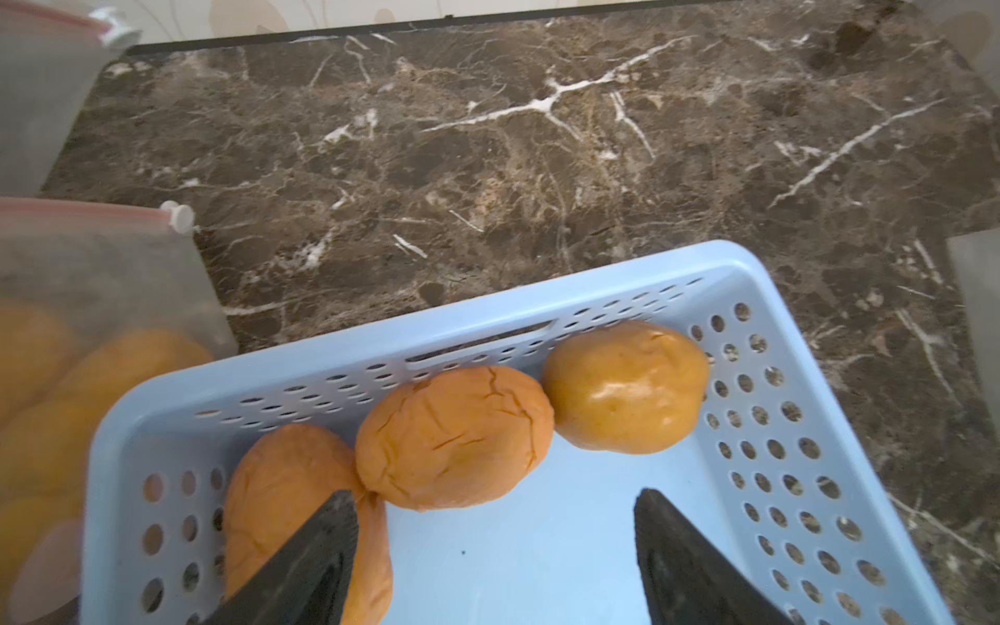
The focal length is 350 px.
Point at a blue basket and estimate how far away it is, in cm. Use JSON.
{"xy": [769, 478], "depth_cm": 16.2}
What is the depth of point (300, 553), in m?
0.072
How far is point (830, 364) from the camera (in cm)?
24.1
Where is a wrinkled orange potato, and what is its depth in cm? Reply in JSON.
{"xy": [297, 467], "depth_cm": 14.0}
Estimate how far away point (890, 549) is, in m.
0.124
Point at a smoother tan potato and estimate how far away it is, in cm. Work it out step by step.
Pixel: (623, 376)
Edges: (542, 378), (703, 394)
Apparent size = √((703 − 542)² + (394 − 378)²) = 162 px
Physical size ≈ 7.5 cm
Depth = focal length × physical size ÷ apparent size = 350 × 7.5 ÷ 162 = 16.2 cm
